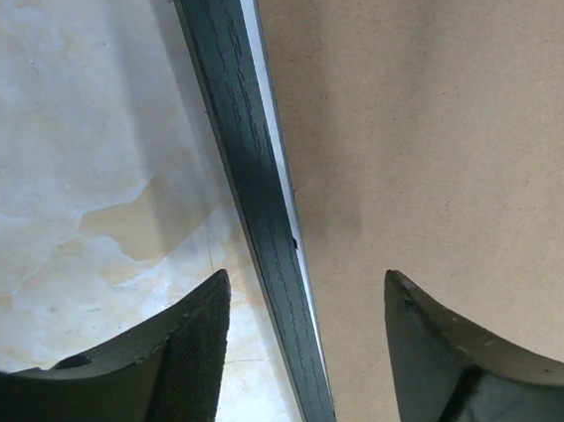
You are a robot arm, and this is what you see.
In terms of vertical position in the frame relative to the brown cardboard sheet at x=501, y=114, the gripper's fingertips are further down.
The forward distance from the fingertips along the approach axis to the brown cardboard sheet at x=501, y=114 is 0.07 metres.
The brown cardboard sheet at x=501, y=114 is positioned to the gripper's right.
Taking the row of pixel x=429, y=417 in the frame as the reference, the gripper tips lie above it.
